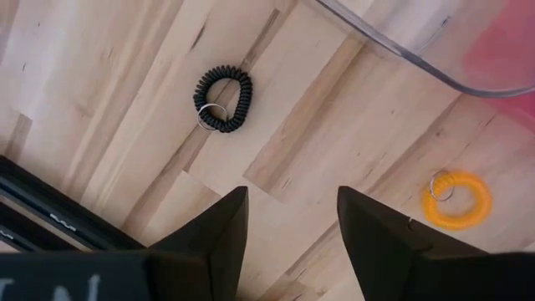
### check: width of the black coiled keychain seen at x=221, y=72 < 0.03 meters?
no

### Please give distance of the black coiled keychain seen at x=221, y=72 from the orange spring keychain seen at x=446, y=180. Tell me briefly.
I'd say 0.198 meters.

